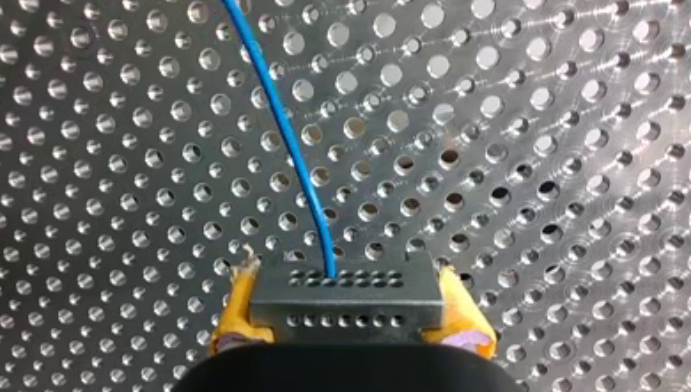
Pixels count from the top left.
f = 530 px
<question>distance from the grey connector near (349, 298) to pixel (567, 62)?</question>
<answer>16.4 cm.</answer>
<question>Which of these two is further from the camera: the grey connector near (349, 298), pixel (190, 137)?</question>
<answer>Pixel (190, 137).</answer>
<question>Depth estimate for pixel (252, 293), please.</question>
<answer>11.2 cm.</answer>
